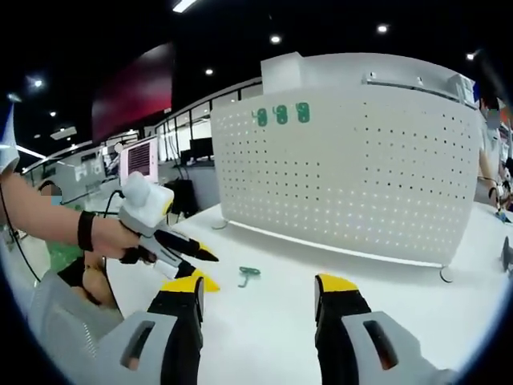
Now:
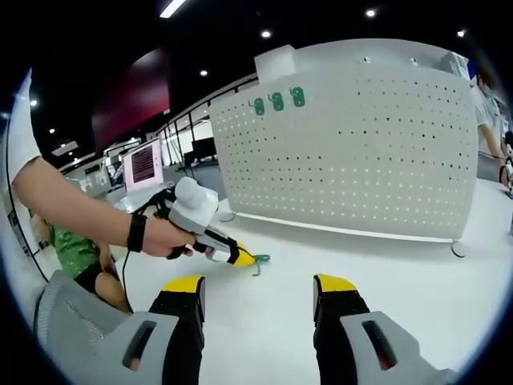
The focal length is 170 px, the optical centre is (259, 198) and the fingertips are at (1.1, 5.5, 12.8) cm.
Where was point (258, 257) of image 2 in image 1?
[248, 270]
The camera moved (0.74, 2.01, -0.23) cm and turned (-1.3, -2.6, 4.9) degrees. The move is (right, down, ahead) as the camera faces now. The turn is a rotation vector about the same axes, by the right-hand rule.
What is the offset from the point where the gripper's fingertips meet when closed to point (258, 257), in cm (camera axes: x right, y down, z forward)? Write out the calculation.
In image 1: (248, 270)
Lens distortion: small
Corrected for the turn = (248, 270) rotated by (1.3, 2.6, -4.9) degrees = (262, 266)
Disparity in y = 266 - 257 = 9 px, too small to triangulate
Depth by eye ≈ 32.8 cm
Right of the camera ≈ -0.2 cm
Down from the camera ≈ 12.0 cm
Offset = (right, down, depth) - fingertips = (-0.2, 12.0, 32.8) - (1.1, 5.5, 12.8) = (-1.3, 6.5, 20.0) cm
Between the fingers? no
